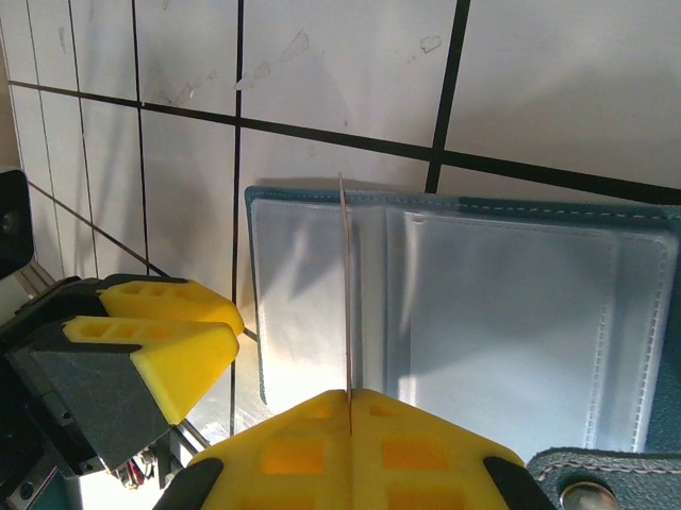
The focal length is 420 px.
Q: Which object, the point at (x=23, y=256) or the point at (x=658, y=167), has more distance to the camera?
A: point at (x=23, y=256)
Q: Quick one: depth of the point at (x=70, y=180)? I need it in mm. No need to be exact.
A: 354
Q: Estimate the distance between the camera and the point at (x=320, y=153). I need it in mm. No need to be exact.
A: 153
